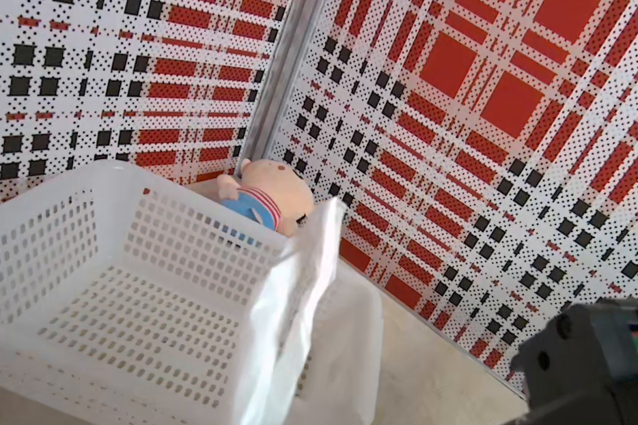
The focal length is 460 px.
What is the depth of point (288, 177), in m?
0.721
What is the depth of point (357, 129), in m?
0.800
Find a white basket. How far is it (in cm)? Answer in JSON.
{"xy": [93, 286], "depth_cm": 49.9}
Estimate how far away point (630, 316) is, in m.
0.140
